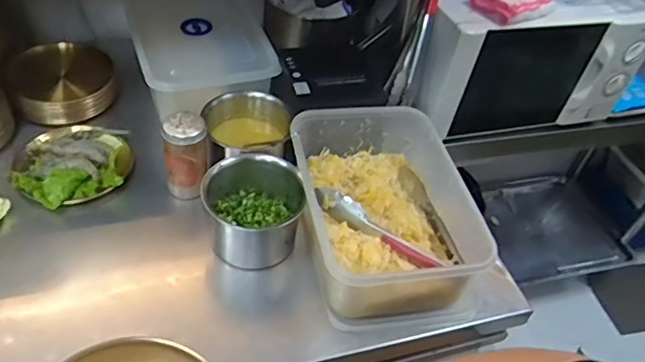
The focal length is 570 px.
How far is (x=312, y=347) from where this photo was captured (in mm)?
685

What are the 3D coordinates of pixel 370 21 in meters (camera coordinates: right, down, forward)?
(0.104, -0.348, 1.228)

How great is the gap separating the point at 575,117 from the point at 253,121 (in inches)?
27.63

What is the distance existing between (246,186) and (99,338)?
28.0 cm

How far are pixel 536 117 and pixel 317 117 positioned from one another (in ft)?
3.521

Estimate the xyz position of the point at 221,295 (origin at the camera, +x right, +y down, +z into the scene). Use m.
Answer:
(-0.142, 0.161, 0.794)

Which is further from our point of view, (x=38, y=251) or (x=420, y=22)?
(x=420, y=22)

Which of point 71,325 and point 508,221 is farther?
point 508,221

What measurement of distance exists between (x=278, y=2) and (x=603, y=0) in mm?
605

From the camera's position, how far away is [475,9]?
37.24 inches

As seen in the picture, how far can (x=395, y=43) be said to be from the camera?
105.1cm

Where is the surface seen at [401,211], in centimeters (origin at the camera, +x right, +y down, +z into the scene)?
(10.9, 4.2, 77.5)

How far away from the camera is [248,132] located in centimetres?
90.1

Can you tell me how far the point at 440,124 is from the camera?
1175 mm

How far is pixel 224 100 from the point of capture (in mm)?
850

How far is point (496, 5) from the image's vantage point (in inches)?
36.59

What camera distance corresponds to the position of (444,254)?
732 mm

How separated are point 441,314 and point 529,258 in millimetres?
1231

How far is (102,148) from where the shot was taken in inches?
33.89

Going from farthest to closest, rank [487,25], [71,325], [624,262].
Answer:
1. [624,262]
2. [487,25]
3. [71,325]

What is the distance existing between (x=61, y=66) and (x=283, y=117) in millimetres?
384

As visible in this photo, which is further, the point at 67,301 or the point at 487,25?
the point at 487,25

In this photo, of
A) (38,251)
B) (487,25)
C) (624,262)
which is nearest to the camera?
(38,251)
